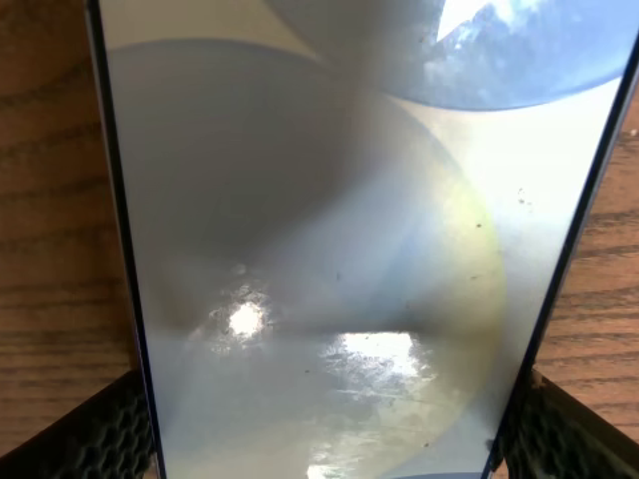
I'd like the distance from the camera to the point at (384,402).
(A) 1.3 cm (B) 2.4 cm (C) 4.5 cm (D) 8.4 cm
D
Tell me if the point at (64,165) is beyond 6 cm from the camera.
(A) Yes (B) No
A
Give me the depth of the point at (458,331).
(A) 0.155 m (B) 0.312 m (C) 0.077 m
C
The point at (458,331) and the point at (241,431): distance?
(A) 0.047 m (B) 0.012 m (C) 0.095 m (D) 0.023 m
A
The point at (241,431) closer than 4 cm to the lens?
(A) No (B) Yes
A
